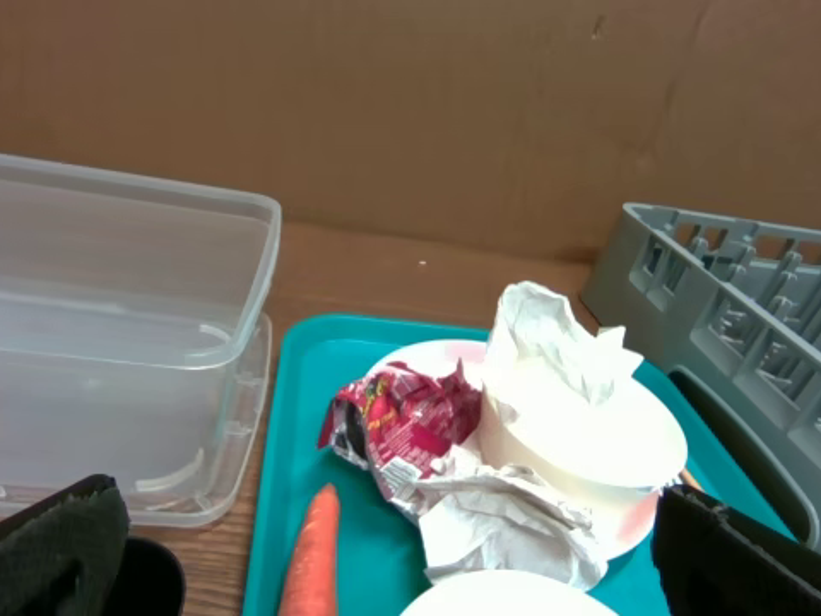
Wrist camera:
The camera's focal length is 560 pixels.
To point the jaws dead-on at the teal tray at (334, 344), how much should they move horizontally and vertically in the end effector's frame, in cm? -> Left 4.3 centimeters; down 13.5 centimeters.
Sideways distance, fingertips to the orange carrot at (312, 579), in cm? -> Left 3.3 centimeters.
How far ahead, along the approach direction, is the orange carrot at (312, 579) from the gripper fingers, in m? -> Approx. 0.088 meters.
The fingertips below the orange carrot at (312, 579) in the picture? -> No.
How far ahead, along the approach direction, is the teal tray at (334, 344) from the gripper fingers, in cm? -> Approx. 29.2 centimeters.
